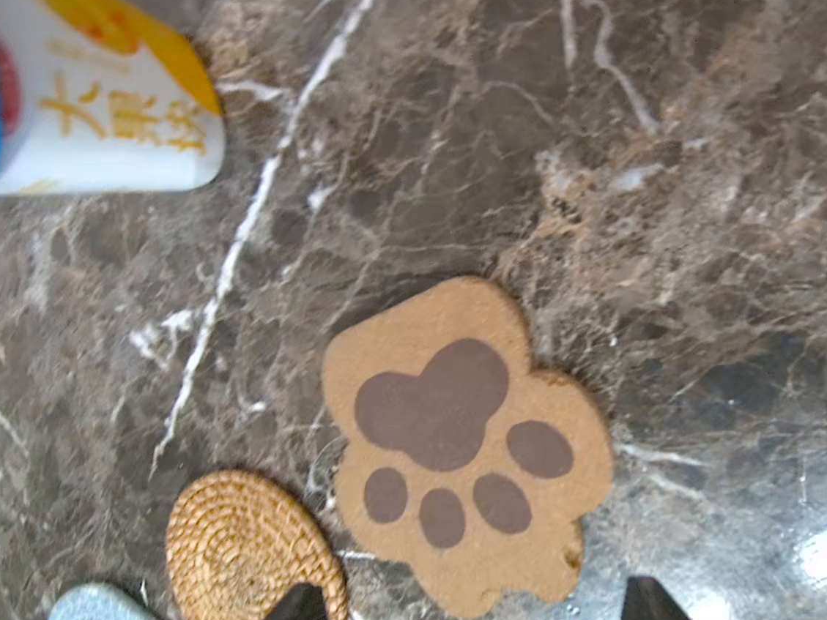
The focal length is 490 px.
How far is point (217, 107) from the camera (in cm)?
20.3
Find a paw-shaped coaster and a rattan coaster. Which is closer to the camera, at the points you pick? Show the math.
Paw-shaped coaster: pixel (473, 471), depth ≈ 19.1 cm
Rattan coaster: pixel (249, 544), depth ≈ 23.6 cm
Comparison: 19.1 < 23.6
Answer: paw-shaped coaster
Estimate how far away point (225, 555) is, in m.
0.24
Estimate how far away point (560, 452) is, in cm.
17.7
